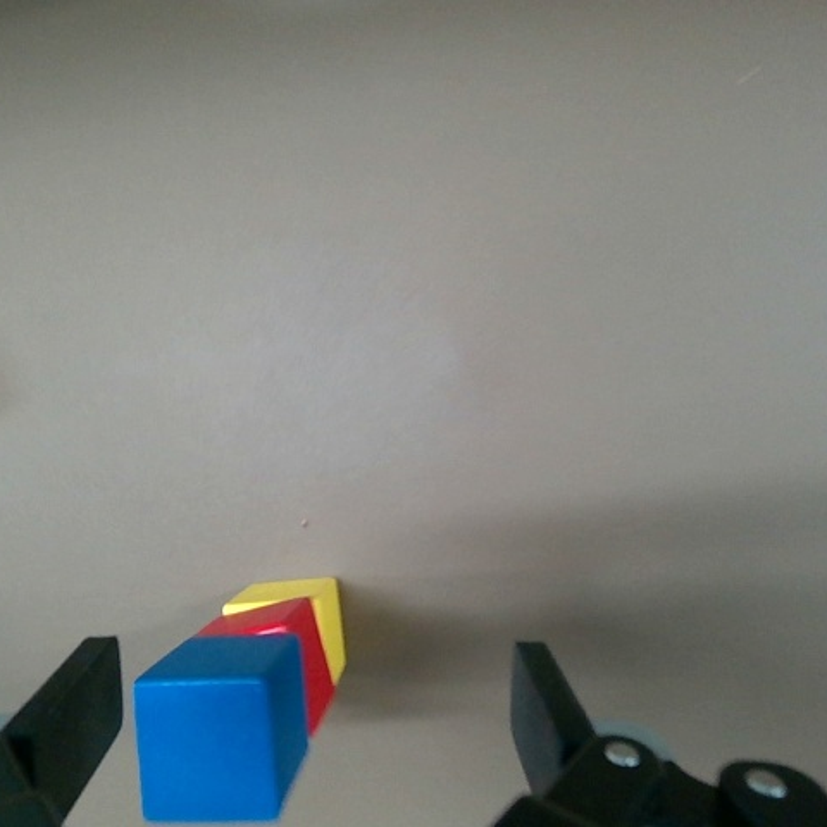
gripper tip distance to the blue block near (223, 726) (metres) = 0.071
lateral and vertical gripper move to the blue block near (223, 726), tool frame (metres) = 0.035 to the left, 0.044 down
